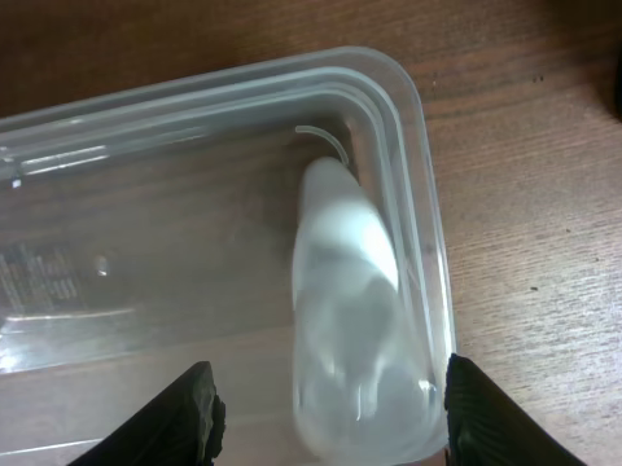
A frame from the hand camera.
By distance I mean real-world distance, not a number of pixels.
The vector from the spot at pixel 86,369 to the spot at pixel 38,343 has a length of 0.032 m.
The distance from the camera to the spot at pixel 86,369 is 0.252 m.
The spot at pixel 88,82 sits 0.211 m from the camera.
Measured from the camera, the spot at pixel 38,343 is 0.249 m away.
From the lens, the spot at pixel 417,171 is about 0.215 m away.
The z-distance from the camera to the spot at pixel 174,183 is 0.221 m.
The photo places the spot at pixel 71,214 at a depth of 0.228 m.
